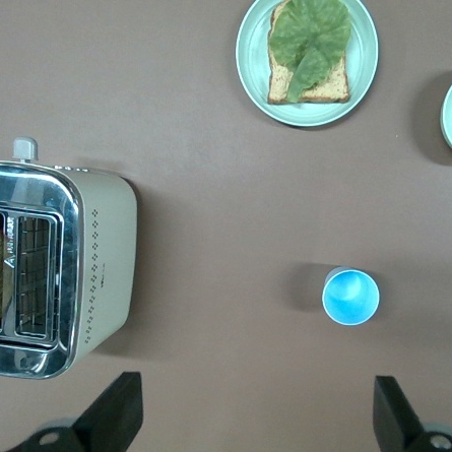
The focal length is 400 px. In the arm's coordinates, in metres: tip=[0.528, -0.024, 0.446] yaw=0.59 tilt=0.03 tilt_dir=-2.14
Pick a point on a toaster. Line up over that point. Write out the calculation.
Toaster: pixel (67, 218)
Where the gripper would land: (285, 259)
Gap right in the image ≈ -0.235 m
Gap up in the image ≈ 0.071 m
Image right, in the arm's axes = (cos(yaw), sin(yaw)) = (cos(0.59), sin(0.59)) = (0.831, 0.556)
Image up, in the arm's axes = (-sin(yaw), cos(yaw)) = (-0.556, 0.831)
Move = gap right · image right + gap up · image up = -0.235 · (0.831, 0.556) + 0.071 · (-0.556, 0.831) = (-0.235, -0.072) m
New position = tip + move = (0.528, -0.024) + (-0.235, -0.072) = (0.293, -0.096) m
Distance to move = √((-0.235)² + (-0.072)²) = 0.246 m
Lined up before the move (within 0.02 m)? 0.246 ≥ 0.02, so no
